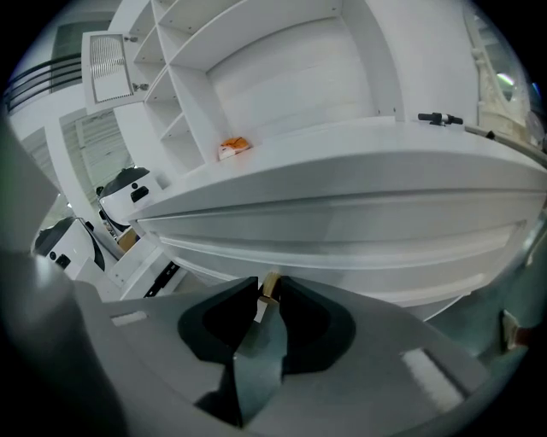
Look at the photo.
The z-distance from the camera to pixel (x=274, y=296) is 9.4cm.
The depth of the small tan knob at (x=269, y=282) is 9.9cm.
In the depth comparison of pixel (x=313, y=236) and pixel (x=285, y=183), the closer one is pixel (x=285, y=183).
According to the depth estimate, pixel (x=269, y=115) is 49.4cm from the camera.
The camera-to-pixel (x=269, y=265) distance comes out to 10.7cm.
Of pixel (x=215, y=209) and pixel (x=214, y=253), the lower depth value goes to pixel (x=215, y=209).
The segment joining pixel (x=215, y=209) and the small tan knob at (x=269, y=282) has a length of 7.2cm.
